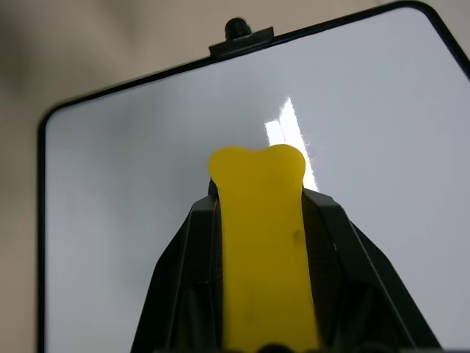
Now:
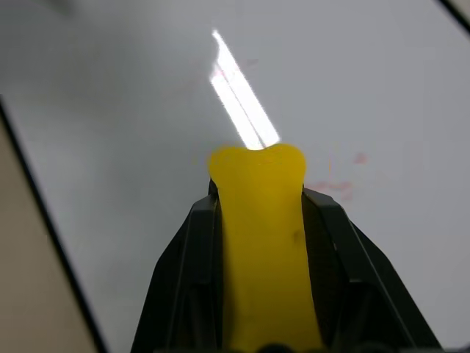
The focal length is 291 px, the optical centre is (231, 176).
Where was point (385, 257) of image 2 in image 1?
on the gripper
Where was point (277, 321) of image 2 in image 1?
moved
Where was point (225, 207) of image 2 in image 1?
moved
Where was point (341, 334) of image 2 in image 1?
on the gripper
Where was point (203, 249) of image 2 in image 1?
on the gripper
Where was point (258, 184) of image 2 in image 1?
moved
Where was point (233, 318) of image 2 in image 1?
moved
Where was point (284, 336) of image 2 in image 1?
moved
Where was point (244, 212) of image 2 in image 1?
moved
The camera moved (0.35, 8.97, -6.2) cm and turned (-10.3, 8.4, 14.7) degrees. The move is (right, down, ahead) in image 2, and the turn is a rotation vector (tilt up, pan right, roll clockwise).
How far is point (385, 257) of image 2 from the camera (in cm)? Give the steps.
Same point in image 1: it moves with the camera, so can't triangulate
Depth: about 6.6 cm
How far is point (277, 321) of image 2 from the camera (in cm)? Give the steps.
Same point in image 1: it moved, so can't triangulate
Depth: about 7.7 cm
